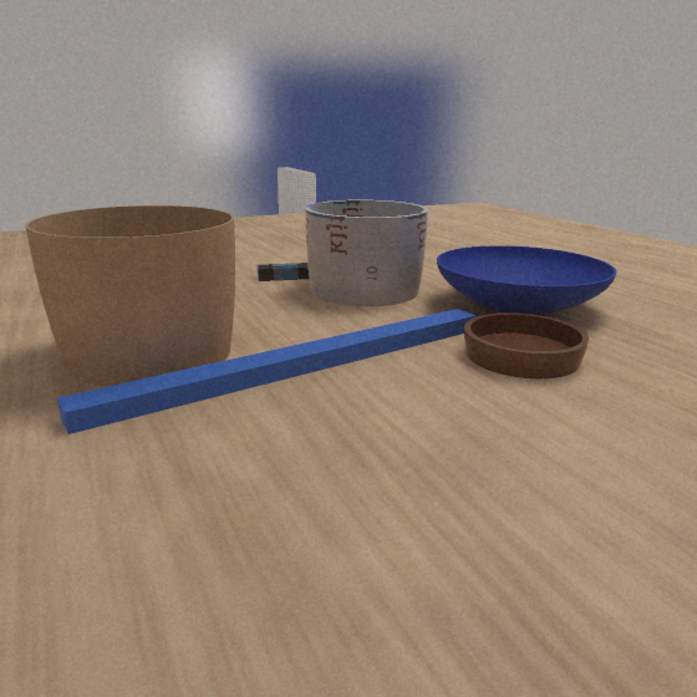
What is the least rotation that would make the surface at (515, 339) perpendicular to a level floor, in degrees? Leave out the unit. 89
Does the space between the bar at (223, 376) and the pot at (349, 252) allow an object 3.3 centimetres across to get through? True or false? True.
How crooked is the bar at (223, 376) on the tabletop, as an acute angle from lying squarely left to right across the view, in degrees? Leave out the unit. 34
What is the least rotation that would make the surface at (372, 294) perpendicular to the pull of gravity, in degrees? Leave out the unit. 83
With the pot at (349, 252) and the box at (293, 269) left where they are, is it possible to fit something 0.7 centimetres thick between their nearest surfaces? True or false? True.
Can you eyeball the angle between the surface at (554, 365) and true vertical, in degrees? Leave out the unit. 9
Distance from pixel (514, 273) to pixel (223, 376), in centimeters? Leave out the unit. 31.9
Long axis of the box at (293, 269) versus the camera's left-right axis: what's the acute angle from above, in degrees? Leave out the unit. 13
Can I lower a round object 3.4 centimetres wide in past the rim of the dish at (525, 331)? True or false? True.
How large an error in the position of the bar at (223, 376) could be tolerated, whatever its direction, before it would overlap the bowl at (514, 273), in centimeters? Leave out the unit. 1.7
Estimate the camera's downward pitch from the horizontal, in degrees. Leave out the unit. 21
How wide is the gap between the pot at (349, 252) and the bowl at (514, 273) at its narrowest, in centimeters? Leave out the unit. 1.3
